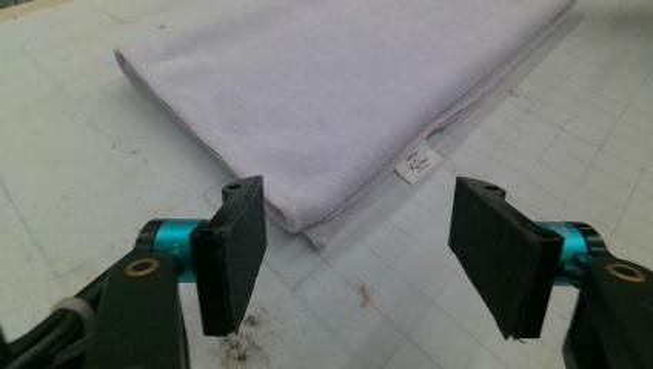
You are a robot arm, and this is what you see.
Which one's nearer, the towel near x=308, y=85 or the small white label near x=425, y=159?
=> The small white label
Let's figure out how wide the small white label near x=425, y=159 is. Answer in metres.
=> 0.016 metres
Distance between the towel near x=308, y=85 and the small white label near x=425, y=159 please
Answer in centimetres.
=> 9.4 centimetres
